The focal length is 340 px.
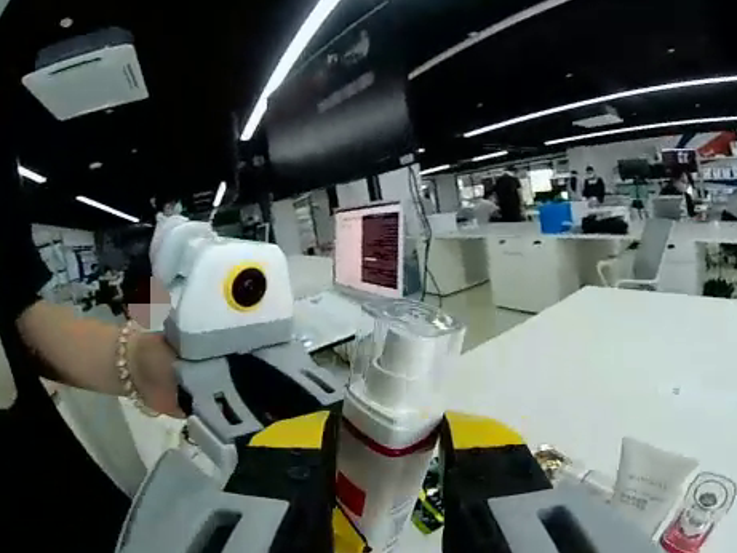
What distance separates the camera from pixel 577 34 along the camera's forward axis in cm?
227.7

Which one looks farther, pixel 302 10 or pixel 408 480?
pixel 302 10

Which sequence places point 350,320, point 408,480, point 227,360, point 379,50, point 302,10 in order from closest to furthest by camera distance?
point 408,480
point 227,360
point 379,50
point 350,320
point 302,10

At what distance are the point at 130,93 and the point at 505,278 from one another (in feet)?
12.282

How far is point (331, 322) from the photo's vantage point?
76.1cm

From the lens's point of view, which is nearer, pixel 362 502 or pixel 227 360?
pixel 362 502

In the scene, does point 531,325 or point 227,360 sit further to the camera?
point 531,325

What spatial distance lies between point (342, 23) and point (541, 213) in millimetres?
2476

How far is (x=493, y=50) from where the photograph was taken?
9.486 feet

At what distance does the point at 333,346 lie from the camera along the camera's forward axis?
0.657 m

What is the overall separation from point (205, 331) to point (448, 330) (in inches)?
5.28

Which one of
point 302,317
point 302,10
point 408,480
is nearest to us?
point 408,480

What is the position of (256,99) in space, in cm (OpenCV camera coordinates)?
(-130.3, -199.4, 332.8)

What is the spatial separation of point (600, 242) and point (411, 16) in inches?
100.59

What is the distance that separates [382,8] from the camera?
528 mm

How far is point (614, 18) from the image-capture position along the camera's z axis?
1828 millimetres

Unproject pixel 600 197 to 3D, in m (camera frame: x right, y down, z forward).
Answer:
(3.541, -1.201, 4.197)

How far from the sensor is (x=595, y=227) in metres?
2.236

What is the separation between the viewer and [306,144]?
82.9 centimetres

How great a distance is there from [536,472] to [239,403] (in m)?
0.138

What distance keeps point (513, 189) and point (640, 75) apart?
2.555 metres

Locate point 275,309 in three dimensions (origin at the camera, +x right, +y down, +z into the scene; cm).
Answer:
(-5.7, 2.0, 20.0)

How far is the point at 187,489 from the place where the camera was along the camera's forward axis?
25.9cm
